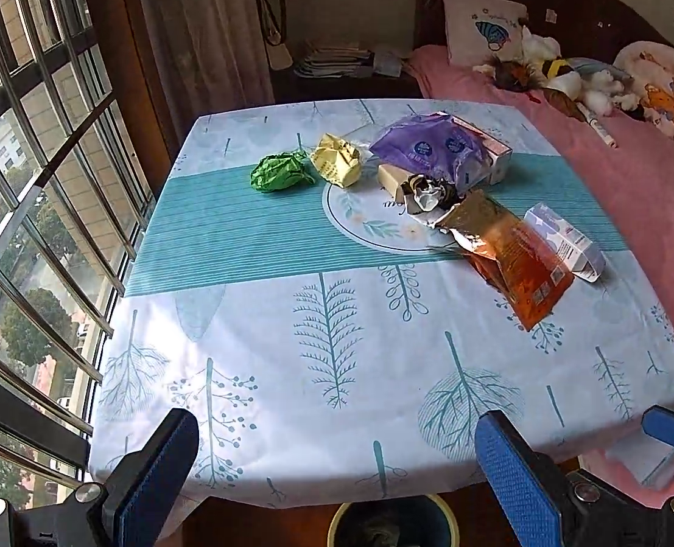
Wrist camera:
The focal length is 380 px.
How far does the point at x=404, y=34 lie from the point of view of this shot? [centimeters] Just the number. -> 146.7
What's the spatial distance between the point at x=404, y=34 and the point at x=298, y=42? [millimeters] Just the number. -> 493
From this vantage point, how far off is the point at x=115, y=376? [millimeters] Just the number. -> 333
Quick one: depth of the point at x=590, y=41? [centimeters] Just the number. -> 125.3
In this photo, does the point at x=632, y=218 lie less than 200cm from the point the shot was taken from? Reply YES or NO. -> YES.
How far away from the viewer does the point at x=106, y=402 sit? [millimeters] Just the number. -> 313
